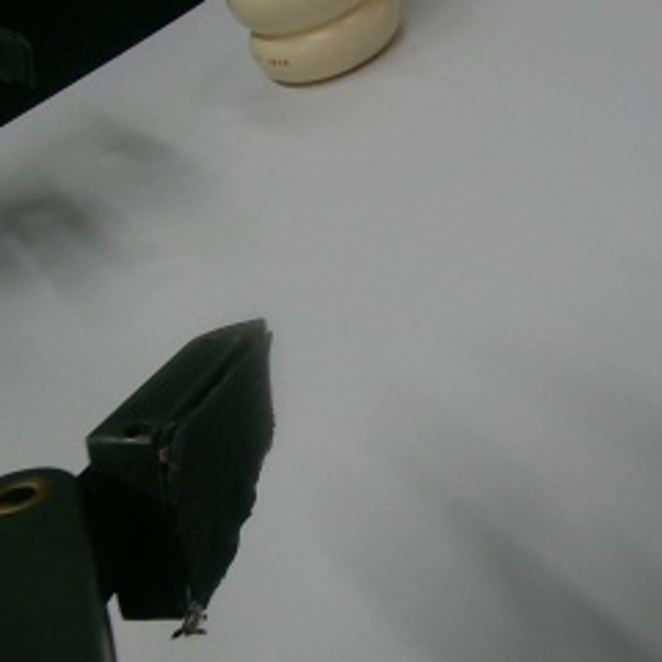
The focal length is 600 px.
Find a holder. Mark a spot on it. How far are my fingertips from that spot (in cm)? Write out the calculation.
Where the fingertips would meet: pixel (471, 365), depth ≈ 11.2 cm
Holder: pixel (315, 31), depth ≈ 35.7 cm
Forward = object depth - fingertip depth = 35.7 - 11.2 = 24.5 cm
Right of the fingertips ≈ -7.3 cm
Down from the fingertips ≈ -18.5 cm
Total distance = sqrt(forward^2 + right^2 + down^2) = sqrt(24.5^2 + (-7.3)^2 + (-18.5)^2) = 31.6 cm
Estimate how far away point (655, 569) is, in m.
0.154
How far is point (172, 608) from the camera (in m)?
0.070
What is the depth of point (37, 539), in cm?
5.8
